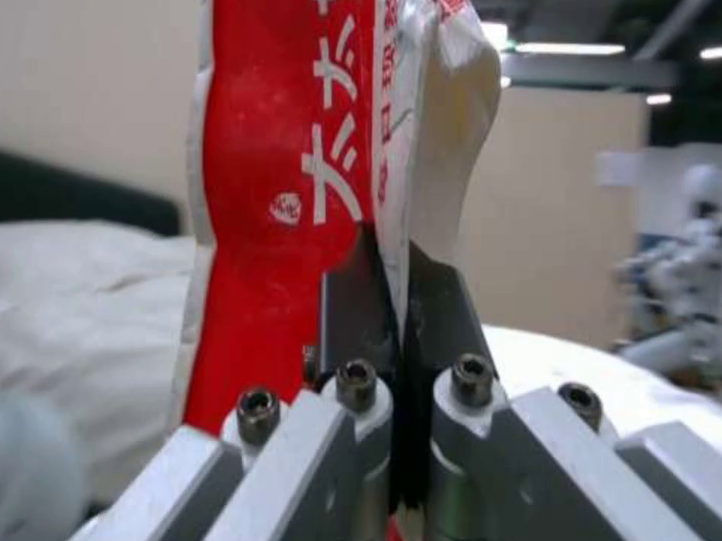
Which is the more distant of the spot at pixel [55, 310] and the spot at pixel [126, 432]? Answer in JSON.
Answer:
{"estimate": "spot at pixel [55, 310]"}
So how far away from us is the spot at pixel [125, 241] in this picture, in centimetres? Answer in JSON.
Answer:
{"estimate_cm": 131.3}
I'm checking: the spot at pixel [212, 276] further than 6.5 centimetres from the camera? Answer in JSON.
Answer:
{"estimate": true}
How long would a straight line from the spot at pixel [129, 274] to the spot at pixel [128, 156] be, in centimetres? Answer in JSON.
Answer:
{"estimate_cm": 62.2}
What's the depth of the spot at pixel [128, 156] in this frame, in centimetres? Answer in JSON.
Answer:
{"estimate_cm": 166.5}
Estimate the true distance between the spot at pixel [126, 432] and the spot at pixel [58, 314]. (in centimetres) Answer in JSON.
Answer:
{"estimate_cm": 28.0}
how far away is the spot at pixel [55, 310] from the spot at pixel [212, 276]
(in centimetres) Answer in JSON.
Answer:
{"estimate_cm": 90.9}
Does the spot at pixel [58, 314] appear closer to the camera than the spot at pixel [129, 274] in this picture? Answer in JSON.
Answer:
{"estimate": true}
